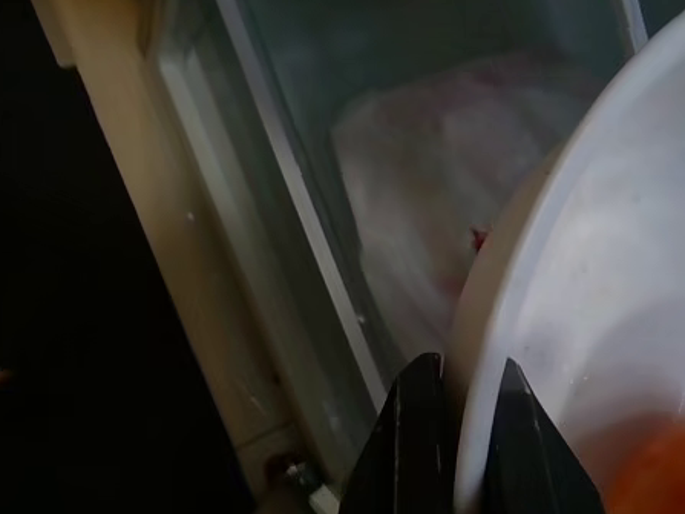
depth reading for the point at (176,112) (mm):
546
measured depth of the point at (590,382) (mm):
131
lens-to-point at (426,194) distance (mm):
342
